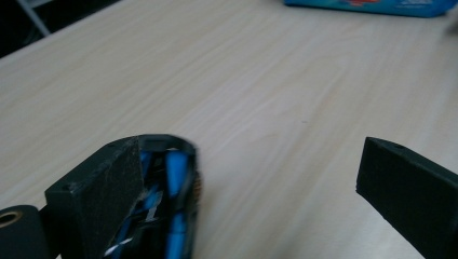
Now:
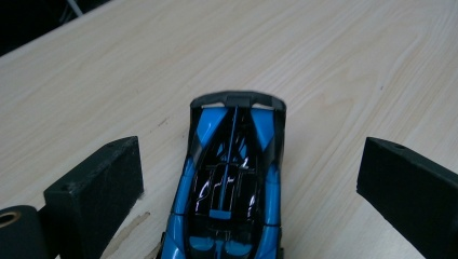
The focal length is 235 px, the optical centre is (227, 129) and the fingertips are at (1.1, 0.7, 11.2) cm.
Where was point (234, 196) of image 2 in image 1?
[129, 255]
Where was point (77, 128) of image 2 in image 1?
out of view
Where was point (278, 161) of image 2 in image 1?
[186, 209]
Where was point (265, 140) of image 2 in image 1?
[175, 187]
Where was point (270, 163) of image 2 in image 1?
[176, 212]
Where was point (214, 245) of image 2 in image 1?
out of view
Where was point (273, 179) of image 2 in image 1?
[180, 228]
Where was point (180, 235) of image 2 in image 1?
out of view
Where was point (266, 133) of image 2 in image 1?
[178, 178]
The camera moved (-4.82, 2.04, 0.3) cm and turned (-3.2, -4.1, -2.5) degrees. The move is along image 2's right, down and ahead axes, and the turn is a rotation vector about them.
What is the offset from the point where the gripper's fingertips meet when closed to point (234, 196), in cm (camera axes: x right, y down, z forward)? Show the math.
Same point in image 1: (129, 255)
Lens distortion: small
With the camera's turn undone = (129, 255) rotated by (3.2, 4.1, 2.5) degrees = (146, 232)
Disparity in x = 146 - 234 = -88 px
Pixels from centre = 146 - 227 = -81 px
Depth = (focal length * move right - pixels from centre * move ahead) / disparity = (235 * (-4.82) - (-81) * 0.3) / (-88) = (-1132.7 - (-24.3)) / (-88) = -1108.4 / (-88) = 12.6 cm
Right of the camera = (x - centre x) * depth / focal length = (234 - 227) * 12.6 / 235 = 0.4 cm
Down from the camera = (y - centre y) * depth / focal length = (196 - 129) * 12.6 / 235 = 3.6 cm
From the fingertips = (right, down, depth) - fingertips = (0.4, 3.6, 12.6) - (1.1, 0.7, 11.2) = (-0.7, 2.9, 1.4) cm
Between the fingers? no
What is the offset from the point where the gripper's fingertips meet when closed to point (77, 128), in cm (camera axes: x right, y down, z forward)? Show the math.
Same point in image 1: out of view, so can't triangulate
Estimated depth ~ 21.7 cm
Right of the camera ~ -14.1 cm
Down from the camera ~ 0.0 cm
From the fingertips = (right, down, depth) - fingertips = (-14.1, 0.0, 21.7) - (1.1, 0.7, 11.2) = (-15.2, -0.7, 10.5) cm
Between the fingers? no
